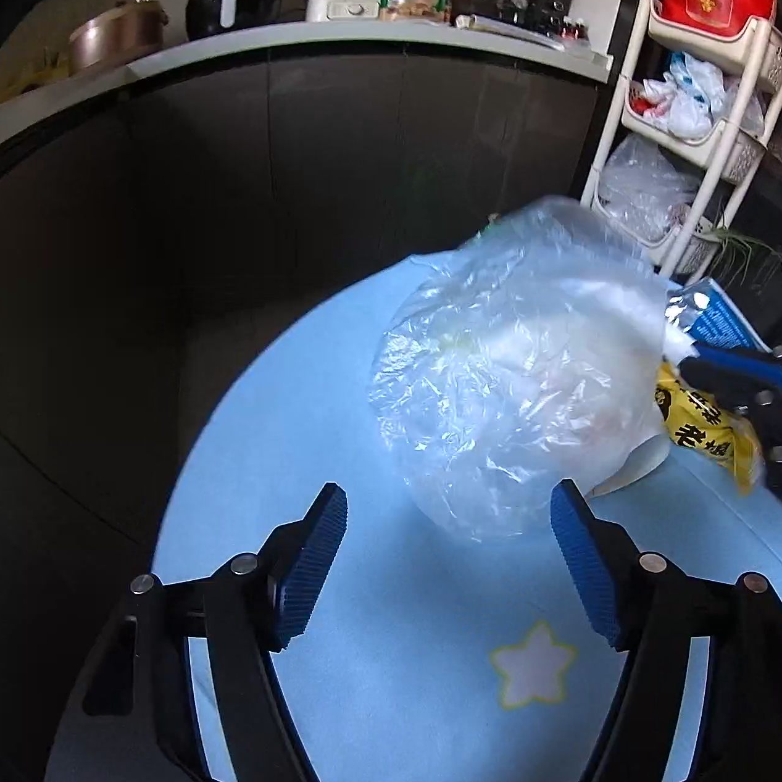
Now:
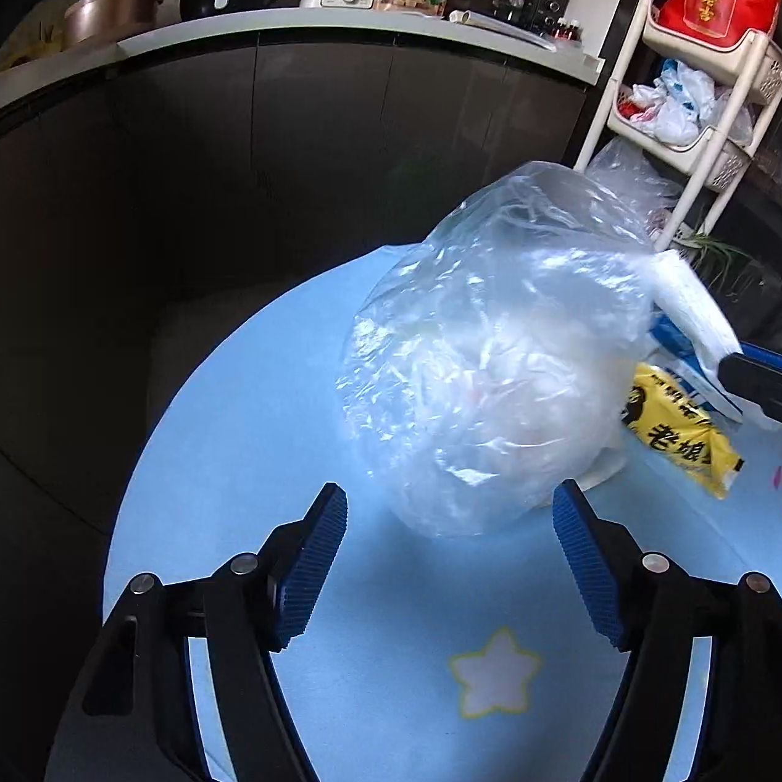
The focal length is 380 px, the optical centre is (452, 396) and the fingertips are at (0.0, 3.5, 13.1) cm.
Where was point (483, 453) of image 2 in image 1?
[531, 452]
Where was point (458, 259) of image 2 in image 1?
[493, 282]
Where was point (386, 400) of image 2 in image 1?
[420, 412]
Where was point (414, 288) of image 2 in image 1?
[450, 307]
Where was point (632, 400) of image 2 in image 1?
[660, 402]
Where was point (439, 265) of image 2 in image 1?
[470, 288]
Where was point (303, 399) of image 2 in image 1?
[338, 409]
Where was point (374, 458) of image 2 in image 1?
[409, 467]
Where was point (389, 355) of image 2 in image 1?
[424, 369]
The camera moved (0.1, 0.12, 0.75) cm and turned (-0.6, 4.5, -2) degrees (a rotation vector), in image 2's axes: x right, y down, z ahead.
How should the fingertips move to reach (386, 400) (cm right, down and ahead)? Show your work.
Same point in image 1: (420, 412)
Lens distortion: small
With the camera's turn undone = (420, 412) rotated by (0.6, -4.5, 2) degrees = (389, 406)
Shift in y = 406 - 400 = 6 px, too small to triangulate
Estimated depth ≈ 14.9 cm
Right of the camera = (x - centre x) × depth / focal length = (386 - 452) × 14.9 / 380 = -2.6 cm
Down from the camera = (y - centre y) × depth / focal length = (400 - 396) × 14.9 / 380 = 0.2 cm
Offset = (right, down, depth) - fingertips = (-2.6, 0.2, 14.9) - (0.0, 3.5, 13.1) = (-2.6, -3.3, 1.8) cm
Between the fingers? no
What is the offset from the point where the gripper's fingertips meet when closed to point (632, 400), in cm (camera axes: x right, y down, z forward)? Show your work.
Same point in image 1: (660, 402)
Lens distortion: too large to triangulate
Estimated depth ≈ 20.0 cm
Right of the camera ≈ 10.3 cm
Down from the camera ≈ 0.2 cm
Offset = (right, down, depth) - fingertips = (10.3, 0.2, 20.0) - (0.0, 3.5, 13.1) = (10.3, -3.3, 6.9) cm
Between the fingers? no
